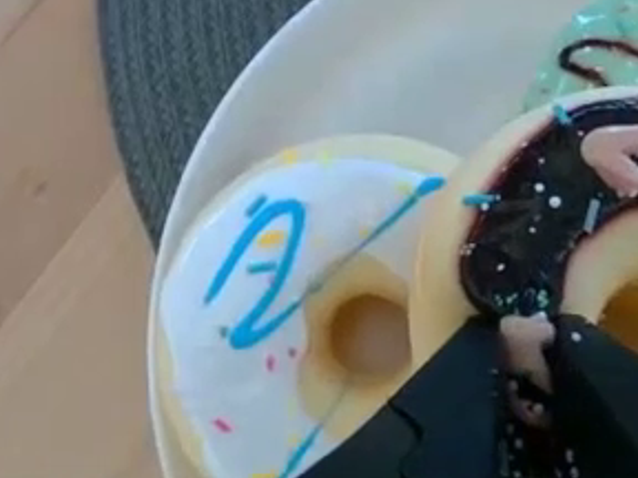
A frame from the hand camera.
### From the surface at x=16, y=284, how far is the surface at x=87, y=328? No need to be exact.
2 centimetres.

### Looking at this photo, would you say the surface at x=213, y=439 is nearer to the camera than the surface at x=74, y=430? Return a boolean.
True

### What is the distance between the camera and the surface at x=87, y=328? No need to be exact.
18 centimetres.

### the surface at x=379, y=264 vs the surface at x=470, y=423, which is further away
The surface at x=379, y=264.

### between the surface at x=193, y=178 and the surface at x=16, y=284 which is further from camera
The surface at x=16, y=284.

